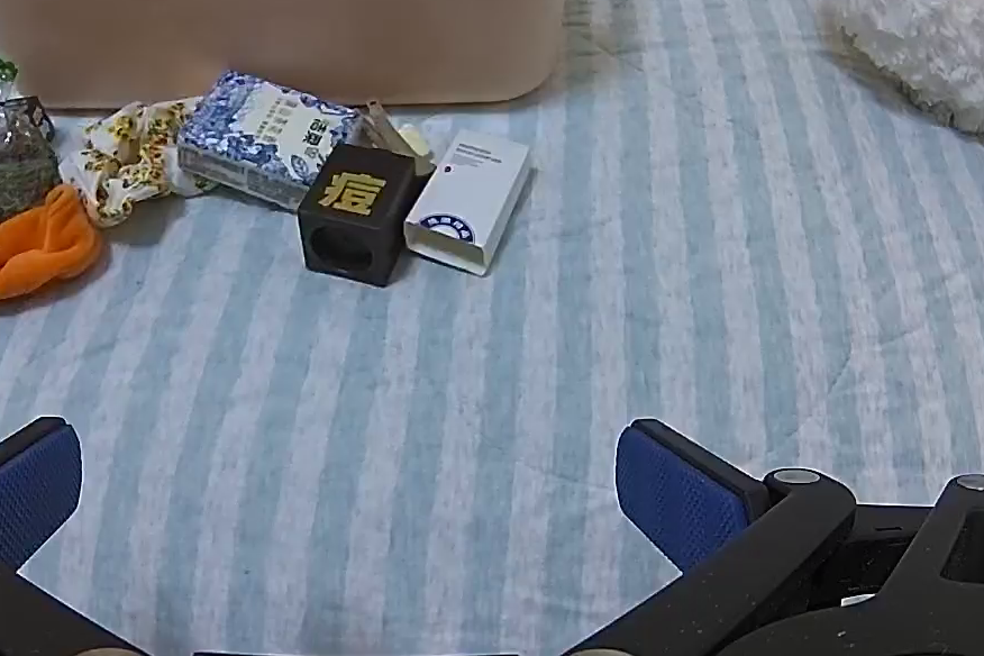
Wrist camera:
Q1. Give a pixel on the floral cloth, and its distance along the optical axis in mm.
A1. (x=127, y=145), 345 mm

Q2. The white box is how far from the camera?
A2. Approx. 313 mm.

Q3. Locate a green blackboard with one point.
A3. I can't answer that: there isn't a green blackboard in the photo.

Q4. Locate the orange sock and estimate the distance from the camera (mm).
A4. (x=26, y=260), 312 mm

